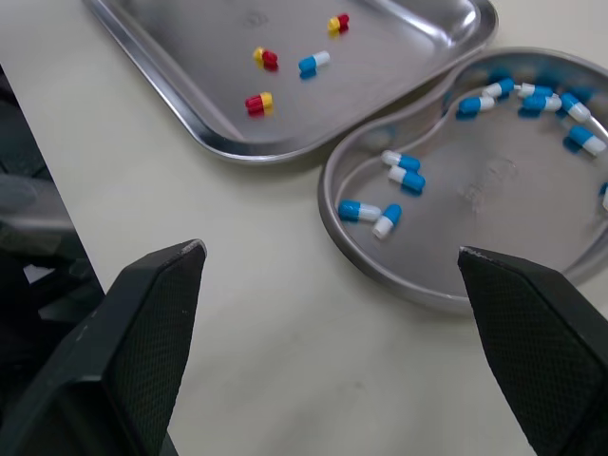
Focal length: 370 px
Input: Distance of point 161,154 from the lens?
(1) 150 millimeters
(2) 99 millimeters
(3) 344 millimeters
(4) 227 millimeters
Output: 4
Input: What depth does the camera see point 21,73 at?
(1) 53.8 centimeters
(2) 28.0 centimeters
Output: 2
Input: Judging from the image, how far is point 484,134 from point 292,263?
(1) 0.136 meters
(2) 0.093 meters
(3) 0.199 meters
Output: 1
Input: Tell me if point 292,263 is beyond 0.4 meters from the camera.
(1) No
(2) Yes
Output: 1
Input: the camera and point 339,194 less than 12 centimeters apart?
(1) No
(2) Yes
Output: 1
